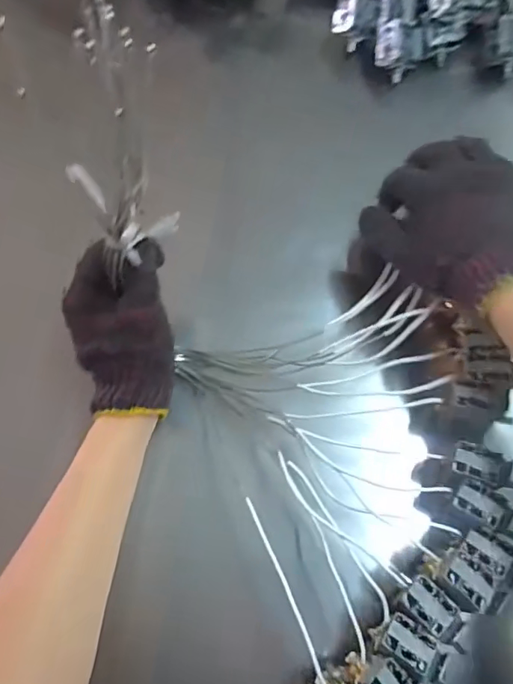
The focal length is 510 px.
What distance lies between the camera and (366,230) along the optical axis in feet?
1.38

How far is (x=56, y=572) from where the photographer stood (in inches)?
12.68

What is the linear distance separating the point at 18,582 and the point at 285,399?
0.711 ft

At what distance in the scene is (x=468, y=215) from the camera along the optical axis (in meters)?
0.36

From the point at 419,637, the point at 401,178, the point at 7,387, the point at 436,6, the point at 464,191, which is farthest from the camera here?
the point at 7,387

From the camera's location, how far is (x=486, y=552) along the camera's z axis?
1.077 feet

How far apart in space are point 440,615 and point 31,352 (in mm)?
588

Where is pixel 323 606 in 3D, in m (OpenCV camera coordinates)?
(0.049, 0.194, 0.376)

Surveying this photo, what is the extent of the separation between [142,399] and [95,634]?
0.15 m

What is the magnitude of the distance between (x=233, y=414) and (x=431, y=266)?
0.614ft

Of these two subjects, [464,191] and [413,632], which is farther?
[464,191]

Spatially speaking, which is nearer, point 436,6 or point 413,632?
point 413,632

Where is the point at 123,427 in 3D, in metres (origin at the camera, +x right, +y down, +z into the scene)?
(-0.093, 0.060, 0.356)

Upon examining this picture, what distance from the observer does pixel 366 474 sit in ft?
1.33

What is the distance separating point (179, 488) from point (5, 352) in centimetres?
36.9

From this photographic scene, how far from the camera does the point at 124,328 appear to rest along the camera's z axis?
0.36 m

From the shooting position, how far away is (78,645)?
31.8 cm

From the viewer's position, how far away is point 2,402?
0.67 meters

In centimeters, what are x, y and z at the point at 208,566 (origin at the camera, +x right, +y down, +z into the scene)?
(-4.1, 19.1, 43.4)

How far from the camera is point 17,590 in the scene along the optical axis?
12.27 inches

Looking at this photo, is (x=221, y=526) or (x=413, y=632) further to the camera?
(x=221, y=526)

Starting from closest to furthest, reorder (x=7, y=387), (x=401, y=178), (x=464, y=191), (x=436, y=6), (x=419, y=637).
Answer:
(x=419, y=637)
(x=464, y=191)
(x=401, y=178)
(x=436, y=6)
(x=7, y=387)

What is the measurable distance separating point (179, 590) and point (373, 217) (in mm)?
348
